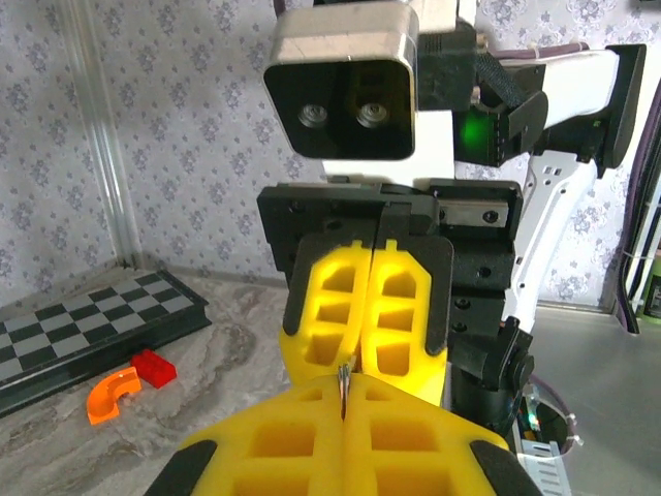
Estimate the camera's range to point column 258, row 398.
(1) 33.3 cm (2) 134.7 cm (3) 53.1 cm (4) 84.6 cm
3
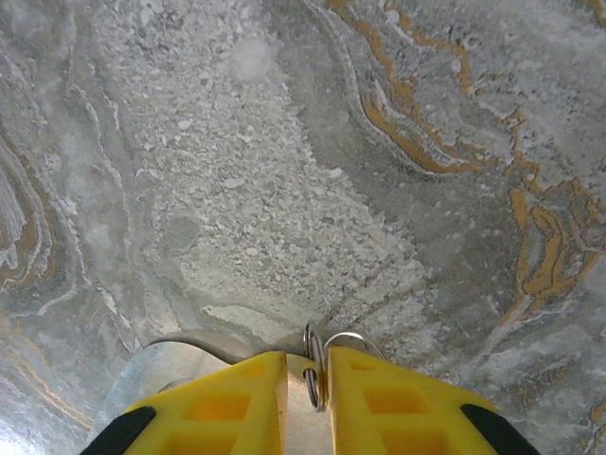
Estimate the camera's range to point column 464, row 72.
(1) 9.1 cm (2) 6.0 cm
1
